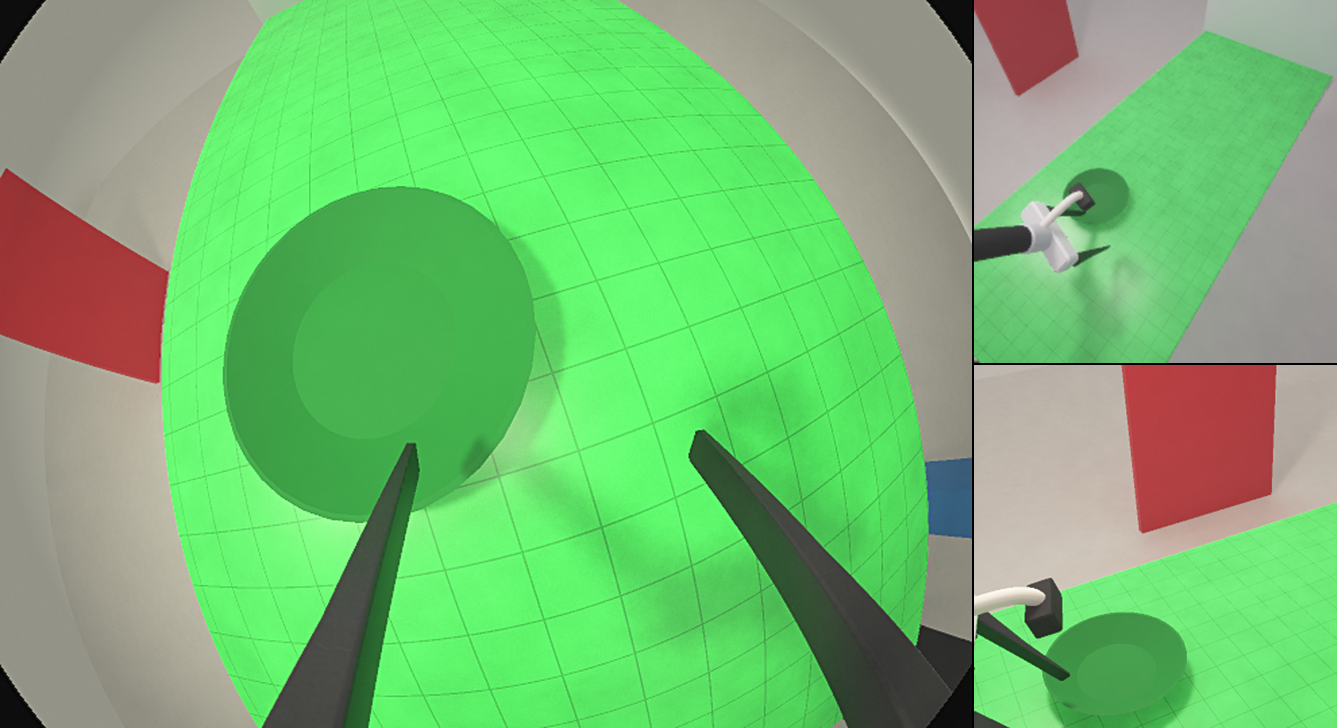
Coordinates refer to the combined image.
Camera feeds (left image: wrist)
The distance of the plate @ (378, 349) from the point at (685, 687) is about 0.229 metres.
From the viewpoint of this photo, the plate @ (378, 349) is 0.158 metres away.
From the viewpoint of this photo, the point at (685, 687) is 0.103 metres away.
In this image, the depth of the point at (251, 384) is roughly 0.151 metres.
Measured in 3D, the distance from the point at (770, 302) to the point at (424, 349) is 0.178 metres.
